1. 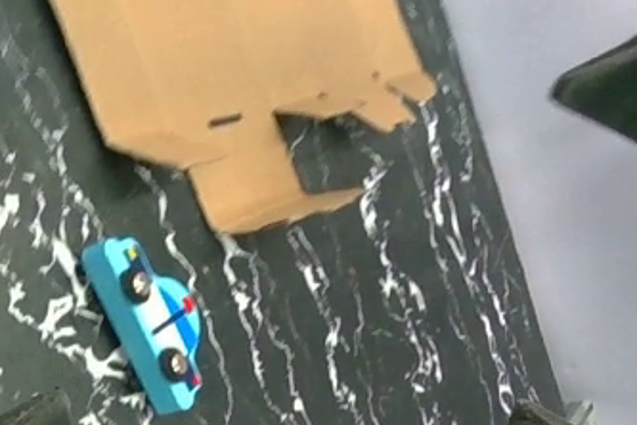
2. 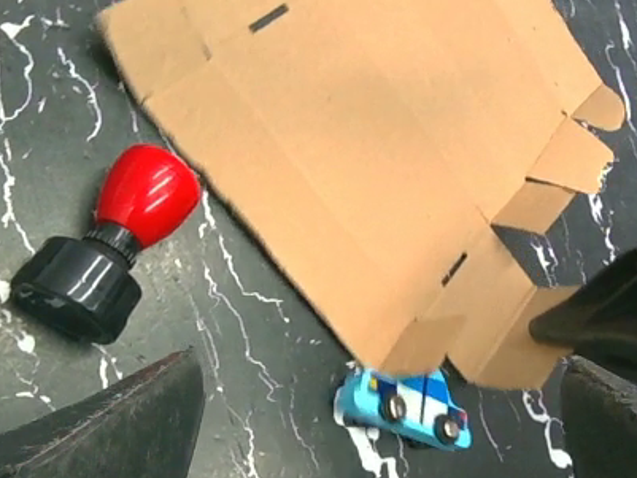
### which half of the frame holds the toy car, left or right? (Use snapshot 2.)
right

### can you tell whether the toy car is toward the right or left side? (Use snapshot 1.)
left

